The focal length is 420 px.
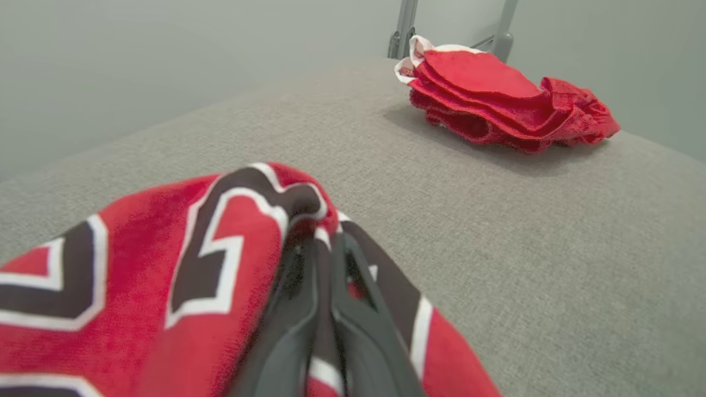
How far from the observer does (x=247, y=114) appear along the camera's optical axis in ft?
1.233

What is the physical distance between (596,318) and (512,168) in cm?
14.4

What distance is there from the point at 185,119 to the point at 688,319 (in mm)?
384

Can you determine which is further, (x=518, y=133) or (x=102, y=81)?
(x=102, y=81)

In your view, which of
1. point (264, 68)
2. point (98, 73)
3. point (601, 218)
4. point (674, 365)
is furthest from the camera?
point (264, 68)

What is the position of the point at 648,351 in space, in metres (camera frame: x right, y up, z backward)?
(0.154, -0.080, -0.219)

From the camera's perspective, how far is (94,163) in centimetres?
28.8

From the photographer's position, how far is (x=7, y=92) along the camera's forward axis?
1.661ft

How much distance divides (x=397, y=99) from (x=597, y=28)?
0.758 meters

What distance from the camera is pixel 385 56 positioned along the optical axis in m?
1.148

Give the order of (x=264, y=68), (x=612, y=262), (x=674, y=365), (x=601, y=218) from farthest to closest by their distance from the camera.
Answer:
(x=264, y=68) > (x=601, y=218) > (x=612, y=262) > (x=674, y=365)

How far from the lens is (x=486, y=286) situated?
231mm

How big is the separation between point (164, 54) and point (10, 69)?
213 mm

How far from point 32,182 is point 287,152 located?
0.171 m

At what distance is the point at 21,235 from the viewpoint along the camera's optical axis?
0.719ft

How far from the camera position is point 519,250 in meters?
0.261

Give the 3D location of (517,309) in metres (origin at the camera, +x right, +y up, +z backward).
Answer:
(0.086, -0.058, -0.222)

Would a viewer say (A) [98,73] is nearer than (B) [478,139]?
No

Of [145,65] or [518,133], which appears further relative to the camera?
[145,65]

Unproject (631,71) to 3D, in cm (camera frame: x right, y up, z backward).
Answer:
(59.7, 27.2, -92.9)

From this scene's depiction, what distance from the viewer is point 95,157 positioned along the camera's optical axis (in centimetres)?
29.7

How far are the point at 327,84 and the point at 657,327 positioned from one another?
354mm

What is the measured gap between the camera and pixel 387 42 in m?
1.134
